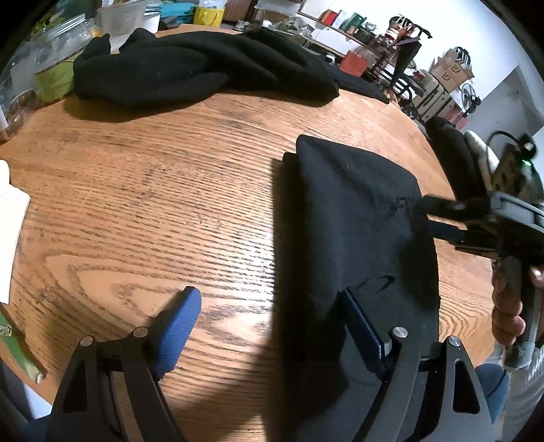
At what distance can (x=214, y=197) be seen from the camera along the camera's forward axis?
142mm

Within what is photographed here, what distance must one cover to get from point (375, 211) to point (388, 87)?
96.27 inches

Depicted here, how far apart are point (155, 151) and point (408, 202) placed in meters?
0.251

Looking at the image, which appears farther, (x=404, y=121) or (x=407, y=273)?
(x=404, y=121)

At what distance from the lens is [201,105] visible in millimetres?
176

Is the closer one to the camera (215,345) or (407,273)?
(215,345)

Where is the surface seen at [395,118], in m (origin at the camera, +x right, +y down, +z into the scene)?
(0.287, -0.252, 0.356)

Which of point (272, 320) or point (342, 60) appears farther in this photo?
point (342, 60)

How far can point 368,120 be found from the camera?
28.3cm

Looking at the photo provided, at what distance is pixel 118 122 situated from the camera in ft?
0.452

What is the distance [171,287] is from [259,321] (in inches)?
2.26

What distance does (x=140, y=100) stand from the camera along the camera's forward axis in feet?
0.435

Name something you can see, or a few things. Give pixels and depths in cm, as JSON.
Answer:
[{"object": "folded black knit garment", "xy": [357, 231], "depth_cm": 16.1}]

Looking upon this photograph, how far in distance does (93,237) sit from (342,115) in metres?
0.322

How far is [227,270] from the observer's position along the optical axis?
0.414ft

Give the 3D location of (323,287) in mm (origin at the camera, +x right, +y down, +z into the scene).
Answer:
(34, 36, 123)

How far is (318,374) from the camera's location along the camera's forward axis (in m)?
0.103

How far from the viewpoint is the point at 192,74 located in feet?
0.501
